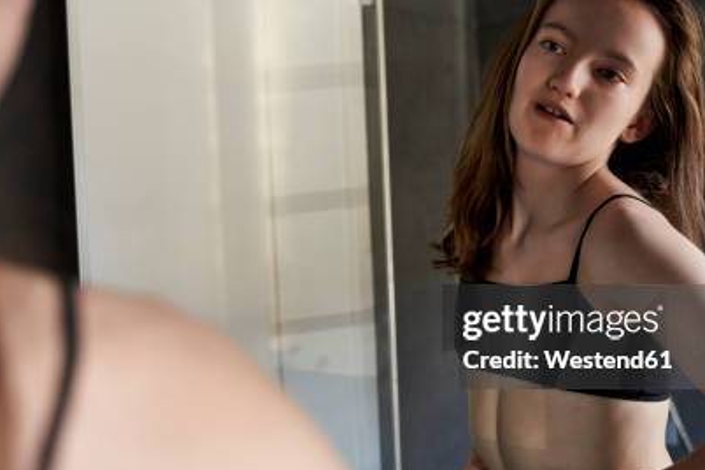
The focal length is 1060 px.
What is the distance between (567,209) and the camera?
6.04 ft

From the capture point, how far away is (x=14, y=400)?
42 cm

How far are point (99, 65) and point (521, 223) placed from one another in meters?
0.92

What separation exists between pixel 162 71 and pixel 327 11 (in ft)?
1.34

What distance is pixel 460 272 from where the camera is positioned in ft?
6.45

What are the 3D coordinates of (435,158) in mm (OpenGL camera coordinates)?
(154, 141, -1951)

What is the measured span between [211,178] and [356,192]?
14.5 inches

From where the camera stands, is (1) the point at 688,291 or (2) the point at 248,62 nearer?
(1) the point at 688,291

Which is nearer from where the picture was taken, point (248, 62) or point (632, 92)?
point (632, 92)

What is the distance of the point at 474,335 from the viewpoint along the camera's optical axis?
195cm

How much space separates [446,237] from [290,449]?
59.9 inches

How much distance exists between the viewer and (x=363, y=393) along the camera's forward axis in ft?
6.89

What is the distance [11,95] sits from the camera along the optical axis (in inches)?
81.3

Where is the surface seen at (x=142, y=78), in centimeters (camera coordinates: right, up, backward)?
(-44, 33, -221)

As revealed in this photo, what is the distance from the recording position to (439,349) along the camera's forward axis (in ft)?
6.53

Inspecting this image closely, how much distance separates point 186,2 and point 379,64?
48 cm

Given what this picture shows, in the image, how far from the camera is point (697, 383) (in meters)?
1.78

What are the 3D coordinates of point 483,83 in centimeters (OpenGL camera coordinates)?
(23, 27, -189)

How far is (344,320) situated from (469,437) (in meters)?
0.34

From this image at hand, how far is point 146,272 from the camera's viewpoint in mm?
2270

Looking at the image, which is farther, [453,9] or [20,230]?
[20,230]
